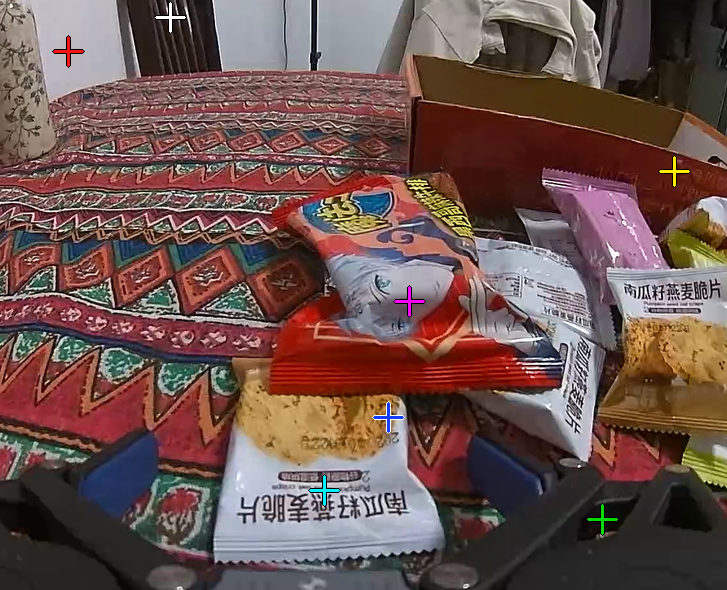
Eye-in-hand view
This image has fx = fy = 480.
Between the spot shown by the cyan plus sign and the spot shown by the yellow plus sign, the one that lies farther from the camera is the spot shown by the yellow plus sign.
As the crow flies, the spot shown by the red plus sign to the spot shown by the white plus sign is 34.9 centimeters.
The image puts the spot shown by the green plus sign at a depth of 8.3 centimeters.
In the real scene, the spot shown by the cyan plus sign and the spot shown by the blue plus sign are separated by 3.4 centimeters, point to point.
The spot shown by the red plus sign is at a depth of 56.4 centimeters.
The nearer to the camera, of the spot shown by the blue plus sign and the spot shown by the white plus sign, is the spot shown by the blue plus sign.
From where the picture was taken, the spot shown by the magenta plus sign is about 16.1 centimeters away.
